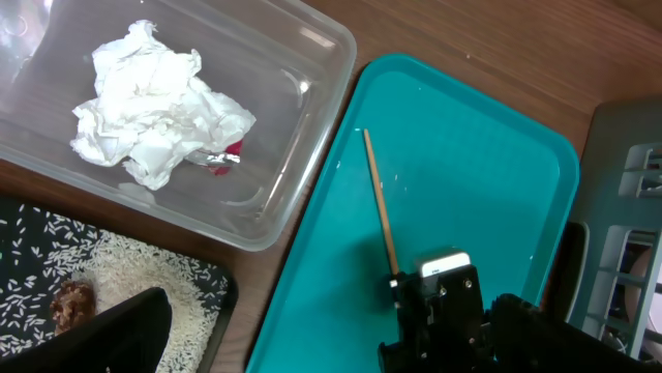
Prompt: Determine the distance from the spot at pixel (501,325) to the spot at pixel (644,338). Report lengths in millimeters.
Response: 378

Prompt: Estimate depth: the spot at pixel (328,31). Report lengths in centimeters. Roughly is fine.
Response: 26

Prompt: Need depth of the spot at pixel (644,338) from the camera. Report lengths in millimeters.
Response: 334

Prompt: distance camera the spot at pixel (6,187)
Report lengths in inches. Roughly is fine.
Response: 12

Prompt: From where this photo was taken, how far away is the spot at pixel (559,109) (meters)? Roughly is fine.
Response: 0.43

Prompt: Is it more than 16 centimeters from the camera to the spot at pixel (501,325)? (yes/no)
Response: No.

